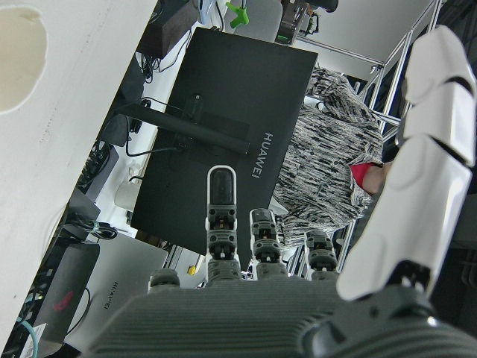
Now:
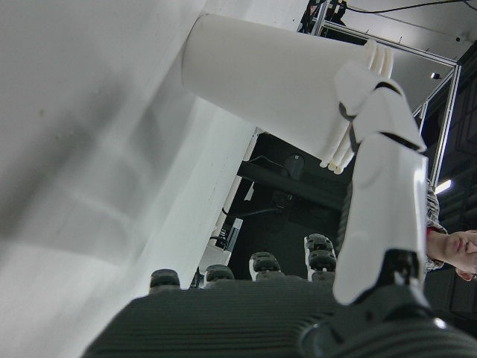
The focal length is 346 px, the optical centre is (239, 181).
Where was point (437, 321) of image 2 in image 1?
on the gripper
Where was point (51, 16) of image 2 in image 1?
out of view
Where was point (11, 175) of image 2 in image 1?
out of view
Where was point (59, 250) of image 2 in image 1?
out of view
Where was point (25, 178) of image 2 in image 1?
out of view
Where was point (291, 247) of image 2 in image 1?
[190, 184]
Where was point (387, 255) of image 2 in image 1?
on the gripper
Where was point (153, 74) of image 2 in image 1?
out of view
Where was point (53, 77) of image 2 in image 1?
out of view
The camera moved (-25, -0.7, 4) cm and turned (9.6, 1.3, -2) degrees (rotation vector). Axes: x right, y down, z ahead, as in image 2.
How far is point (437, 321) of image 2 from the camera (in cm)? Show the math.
Same point in image 1: it moves with the camera, so can't triangulate
Depth by eye ≈ 6.9 cm
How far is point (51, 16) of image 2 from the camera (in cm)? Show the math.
Same point in image 1: out of view, so can't triangulate
Depth by eye ≈ 11.1 cm
